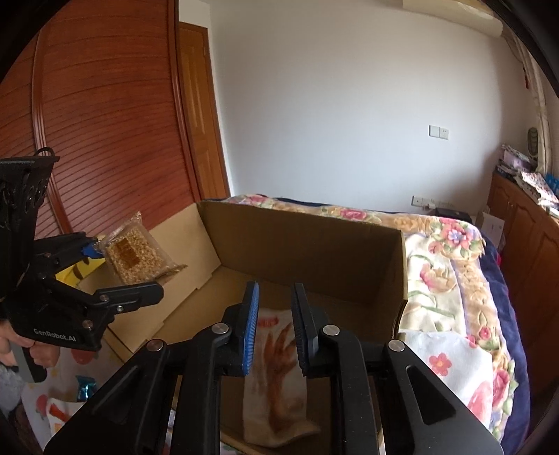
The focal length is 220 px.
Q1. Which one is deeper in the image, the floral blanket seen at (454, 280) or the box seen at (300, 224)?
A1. the floral blanket

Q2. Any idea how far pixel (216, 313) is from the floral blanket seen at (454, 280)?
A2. 30.4 inches

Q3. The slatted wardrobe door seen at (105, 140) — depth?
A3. 22.3 inches

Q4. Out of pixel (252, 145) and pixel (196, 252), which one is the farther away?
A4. pixel (252, 145)

